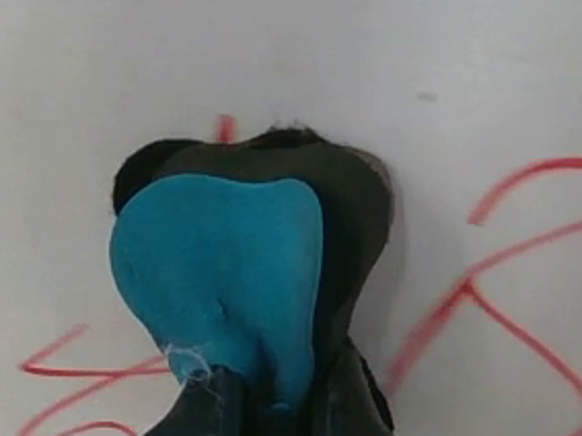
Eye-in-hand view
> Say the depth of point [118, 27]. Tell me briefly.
Approximately 11.7 cm.
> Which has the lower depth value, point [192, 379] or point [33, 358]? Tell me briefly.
Should be point [192, 379].
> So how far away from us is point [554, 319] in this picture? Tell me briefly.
13.0 cm from the camera.
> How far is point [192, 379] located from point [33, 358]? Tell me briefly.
Somewhere around 4.6 cm.
